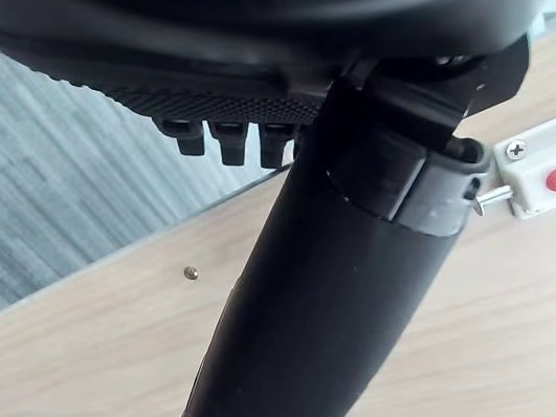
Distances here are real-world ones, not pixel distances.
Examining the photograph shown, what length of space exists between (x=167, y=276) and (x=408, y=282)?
0.201 m

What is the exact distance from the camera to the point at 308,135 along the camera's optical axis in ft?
0.210

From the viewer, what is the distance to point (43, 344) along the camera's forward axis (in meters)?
0.277

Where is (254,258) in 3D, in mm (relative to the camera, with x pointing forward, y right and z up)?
(70, -5, -11)

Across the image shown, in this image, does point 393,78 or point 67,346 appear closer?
point 393,78

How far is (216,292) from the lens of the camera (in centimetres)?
22.0

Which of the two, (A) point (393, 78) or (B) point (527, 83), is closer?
(A) point (393, 78)

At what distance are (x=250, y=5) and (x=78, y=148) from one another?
1.089m

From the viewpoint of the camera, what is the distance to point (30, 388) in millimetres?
300

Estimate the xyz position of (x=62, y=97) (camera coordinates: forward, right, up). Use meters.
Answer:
(0.960, -0.650, 0.332)

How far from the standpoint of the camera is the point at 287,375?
63mm

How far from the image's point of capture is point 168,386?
25.7 cm

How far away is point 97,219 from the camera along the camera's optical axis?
3.007ft

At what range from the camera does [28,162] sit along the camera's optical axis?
808 mm

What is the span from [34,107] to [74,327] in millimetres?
869

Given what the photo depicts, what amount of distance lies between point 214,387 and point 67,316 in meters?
0.251

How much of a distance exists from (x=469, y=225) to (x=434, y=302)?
0.164 feet

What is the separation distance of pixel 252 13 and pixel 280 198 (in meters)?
0.036

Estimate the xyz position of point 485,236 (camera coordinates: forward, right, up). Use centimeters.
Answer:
(16.4, 10.9, -1.5)

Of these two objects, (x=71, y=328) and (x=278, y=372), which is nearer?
(x=278, y=372)

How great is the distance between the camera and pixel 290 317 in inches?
2.39

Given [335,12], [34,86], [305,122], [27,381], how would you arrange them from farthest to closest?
[34,86], [27,381], [305,122], [335,12]

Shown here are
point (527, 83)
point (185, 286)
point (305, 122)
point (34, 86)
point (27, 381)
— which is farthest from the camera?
point (34, 86)
